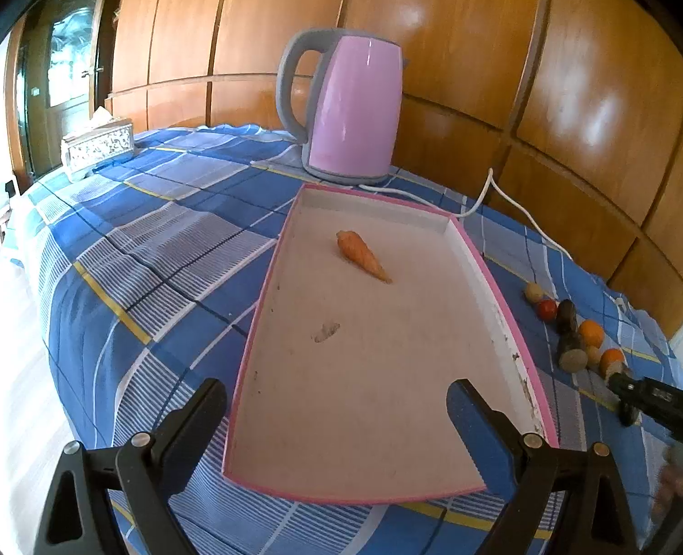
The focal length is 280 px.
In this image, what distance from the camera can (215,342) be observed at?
0.537ft

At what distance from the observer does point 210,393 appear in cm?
8.8

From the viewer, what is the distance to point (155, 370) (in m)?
0.141

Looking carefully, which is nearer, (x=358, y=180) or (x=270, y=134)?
(x=358, y=180)

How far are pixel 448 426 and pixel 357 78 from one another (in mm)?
409

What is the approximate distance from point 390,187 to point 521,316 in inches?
11.16

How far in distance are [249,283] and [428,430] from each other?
16.7cm

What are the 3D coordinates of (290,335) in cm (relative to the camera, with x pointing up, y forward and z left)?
(-3.8, 18.2, 3.4)

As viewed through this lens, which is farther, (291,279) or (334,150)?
(334,150)

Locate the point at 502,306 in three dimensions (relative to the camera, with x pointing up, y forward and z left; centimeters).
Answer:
(-2.2, 20.9, -13.7)

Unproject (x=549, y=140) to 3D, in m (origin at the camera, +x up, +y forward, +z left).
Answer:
(0.273, 0.378, -0.398)

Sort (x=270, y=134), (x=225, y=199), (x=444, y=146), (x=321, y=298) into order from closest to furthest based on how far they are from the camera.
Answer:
(x=321, y=298) < (x=225, y=199) < (x=444, y=146) < (x=270, y=134)

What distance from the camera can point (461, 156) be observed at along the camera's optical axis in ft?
1.595

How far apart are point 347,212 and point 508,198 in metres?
0.320

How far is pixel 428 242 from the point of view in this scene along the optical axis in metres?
0.312

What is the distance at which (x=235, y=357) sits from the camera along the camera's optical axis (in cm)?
15.9

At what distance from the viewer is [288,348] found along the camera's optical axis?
17.3 cm

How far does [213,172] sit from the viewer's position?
396mm

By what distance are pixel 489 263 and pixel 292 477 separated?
0.326 m

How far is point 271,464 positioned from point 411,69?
2.031 ft

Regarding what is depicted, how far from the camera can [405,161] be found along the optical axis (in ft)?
1.776

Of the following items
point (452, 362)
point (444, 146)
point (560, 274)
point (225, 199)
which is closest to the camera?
point (452, 362)
